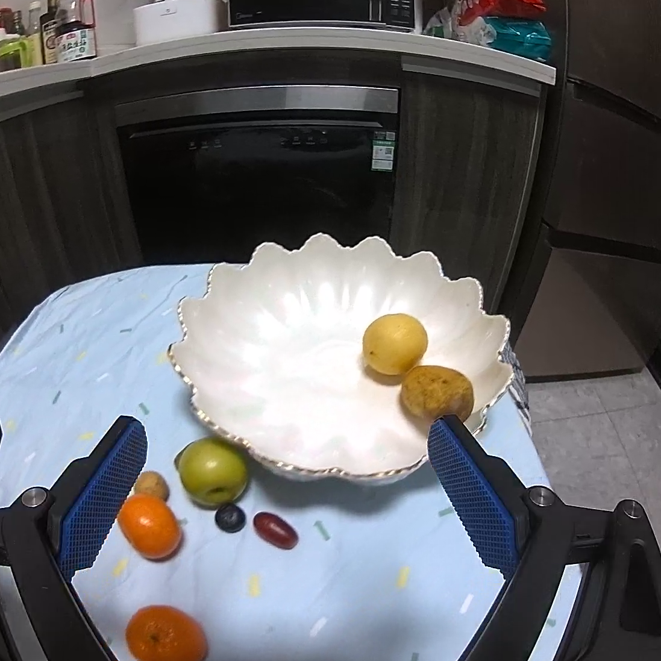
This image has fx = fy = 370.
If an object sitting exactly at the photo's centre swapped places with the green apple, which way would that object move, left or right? left
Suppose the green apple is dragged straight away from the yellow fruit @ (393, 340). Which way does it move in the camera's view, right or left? left
